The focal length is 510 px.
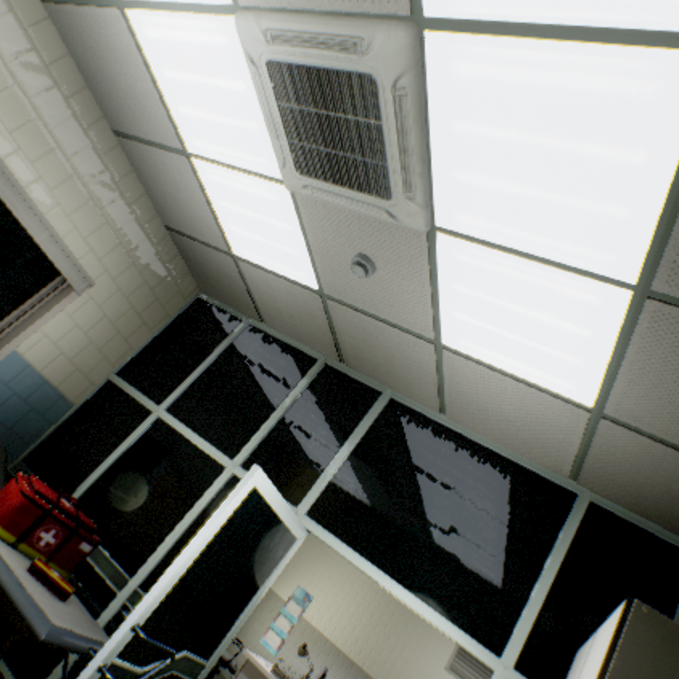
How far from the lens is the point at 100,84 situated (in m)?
3.68

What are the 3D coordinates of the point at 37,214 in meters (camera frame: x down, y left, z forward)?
(-0.97, 2.33, 3.86)

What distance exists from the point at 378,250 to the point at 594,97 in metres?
1.52

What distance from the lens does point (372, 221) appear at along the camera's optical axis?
2926 mm

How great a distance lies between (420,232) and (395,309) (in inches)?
31.7

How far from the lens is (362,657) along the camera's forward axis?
796 centimetres

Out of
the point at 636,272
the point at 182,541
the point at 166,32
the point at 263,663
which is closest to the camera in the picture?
the point at 636,272

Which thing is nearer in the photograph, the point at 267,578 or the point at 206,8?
the point at 206,8

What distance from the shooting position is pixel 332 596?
855 cm

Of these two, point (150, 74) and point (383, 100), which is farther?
point (150, 74)

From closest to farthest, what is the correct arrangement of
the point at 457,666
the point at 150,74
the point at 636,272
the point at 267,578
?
the point at 636,272, the point at 150,74, the point at 267,578, the point at 457,666

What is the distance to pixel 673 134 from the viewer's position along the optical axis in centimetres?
168

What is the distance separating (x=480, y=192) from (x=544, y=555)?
2.46 meters

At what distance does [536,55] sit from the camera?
5.72 feet

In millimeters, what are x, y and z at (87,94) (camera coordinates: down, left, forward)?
(-1916, 1964, 3867)

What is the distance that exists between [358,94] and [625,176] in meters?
1.13

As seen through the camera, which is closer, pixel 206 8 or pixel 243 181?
pixel 206 8

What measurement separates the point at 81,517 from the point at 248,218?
2.39 m

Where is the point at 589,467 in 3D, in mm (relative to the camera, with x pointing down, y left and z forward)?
(816, -1608, 3411)

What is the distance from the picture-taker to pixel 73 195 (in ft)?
13.4

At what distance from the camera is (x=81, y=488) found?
171 inches

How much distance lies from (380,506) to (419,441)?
0.59 meters

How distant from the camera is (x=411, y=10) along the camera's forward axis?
1.89 m
